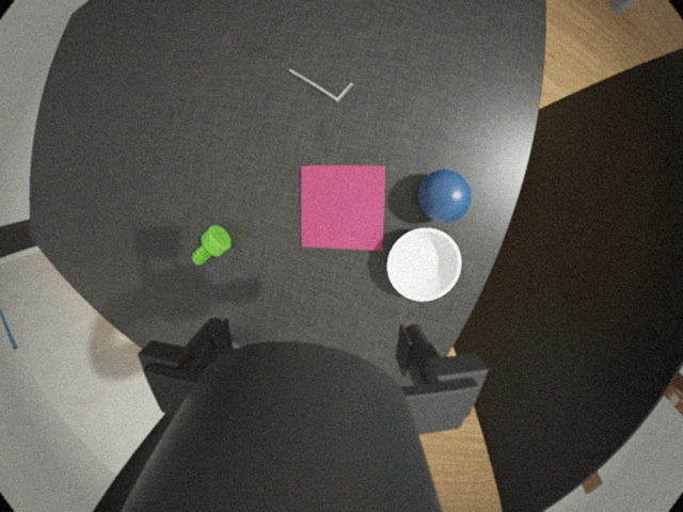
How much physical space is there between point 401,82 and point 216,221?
0.995ft

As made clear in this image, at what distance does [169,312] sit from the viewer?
395mm

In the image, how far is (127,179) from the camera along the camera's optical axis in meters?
0.345

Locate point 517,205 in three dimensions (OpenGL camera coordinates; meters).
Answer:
(0.617, 0.178, -0.750)

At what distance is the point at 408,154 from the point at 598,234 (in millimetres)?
476

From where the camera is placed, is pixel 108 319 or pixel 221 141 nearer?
pixel 221 141

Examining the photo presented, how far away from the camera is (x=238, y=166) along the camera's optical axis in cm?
30.8

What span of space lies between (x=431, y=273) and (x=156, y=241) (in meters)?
0.432

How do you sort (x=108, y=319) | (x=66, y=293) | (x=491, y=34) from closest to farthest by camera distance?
(x=491, y=34) → (x=108, y=319) → (x=66, y=293)

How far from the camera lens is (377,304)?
1.063 feet

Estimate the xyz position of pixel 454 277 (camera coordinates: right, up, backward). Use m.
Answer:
(0.128, -0.025, -0.273)

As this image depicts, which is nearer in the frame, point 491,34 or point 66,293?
point 491,34

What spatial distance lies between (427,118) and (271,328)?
348 mm

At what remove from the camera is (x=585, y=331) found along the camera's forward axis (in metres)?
0.327

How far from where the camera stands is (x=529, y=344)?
49.1 cm

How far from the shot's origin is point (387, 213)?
0.964 ft

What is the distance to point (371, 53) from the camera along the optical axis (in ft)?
0.806
